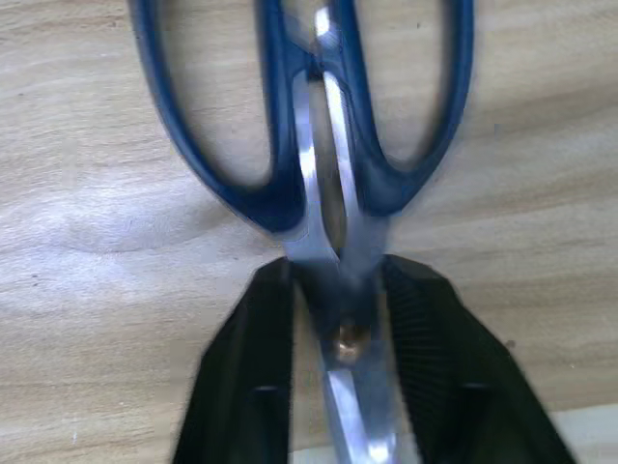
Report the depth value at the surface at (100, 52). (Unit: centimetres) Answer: 9.7 centimetres
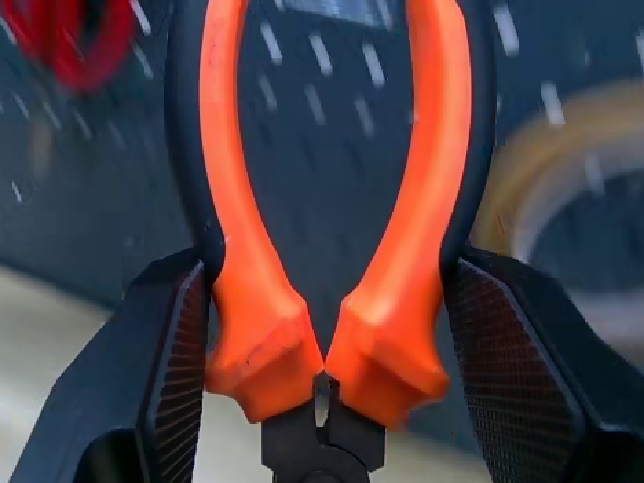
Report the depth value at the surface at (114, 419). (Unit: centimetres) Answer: 6.0 centimetres
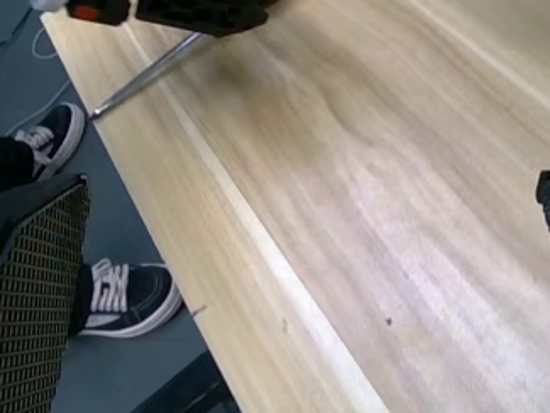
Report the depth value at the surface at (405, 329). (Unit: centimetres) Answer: 28.4 centimetres
